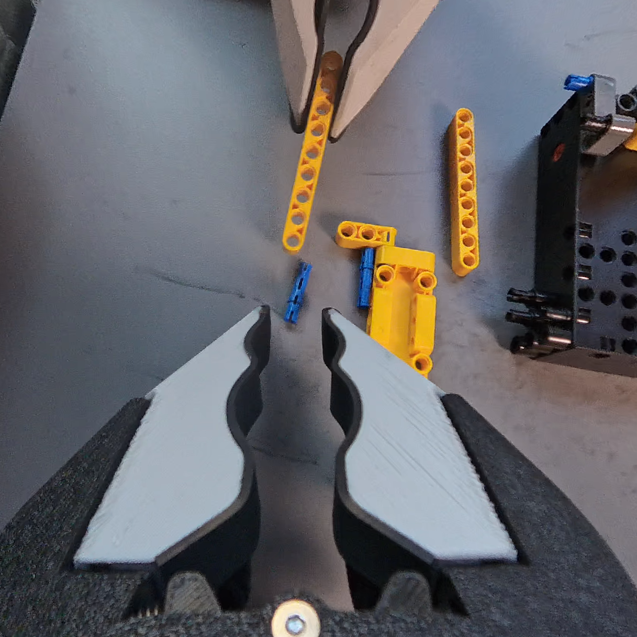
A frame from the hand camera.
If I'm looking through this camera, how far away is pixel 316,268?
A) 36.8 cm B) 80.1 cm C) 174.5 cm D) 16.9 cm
D
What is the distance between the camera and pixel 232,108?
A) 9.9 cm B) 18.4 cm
B
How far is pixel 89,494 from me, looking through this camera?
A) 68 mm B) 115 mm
A
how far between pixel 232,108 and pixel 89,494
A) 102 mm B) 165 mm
B
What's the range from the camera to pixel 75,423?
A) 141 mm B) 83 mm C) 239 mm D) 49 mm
A
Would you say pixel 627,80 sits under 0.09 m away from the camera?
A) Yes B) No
B
